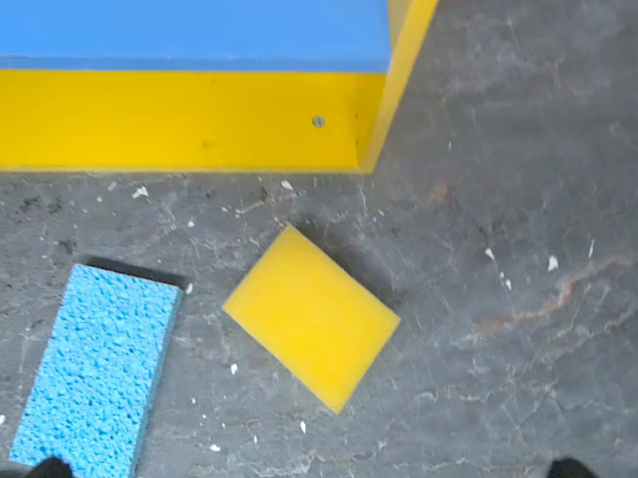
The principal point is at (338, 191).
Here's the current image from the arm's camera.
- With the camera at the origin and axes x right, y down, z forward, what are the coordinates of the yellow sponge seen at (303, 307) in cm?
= [-0.7, 6.6, 32.0]
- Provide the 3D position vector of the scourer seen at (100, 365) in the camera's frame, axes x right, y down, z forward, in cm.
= [-14.0, 10.1, 32.0]
